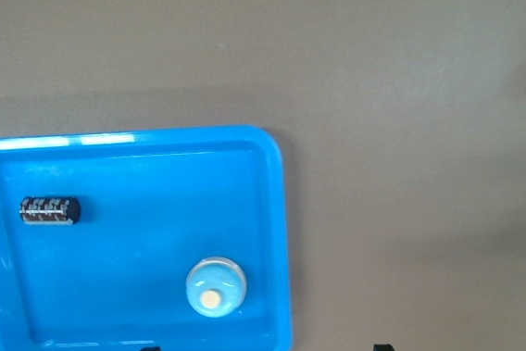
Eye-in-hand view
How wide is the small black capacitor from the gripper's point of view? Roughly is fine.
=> Best guess: 1in.
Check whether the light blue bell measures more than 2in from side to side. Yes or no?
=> yes
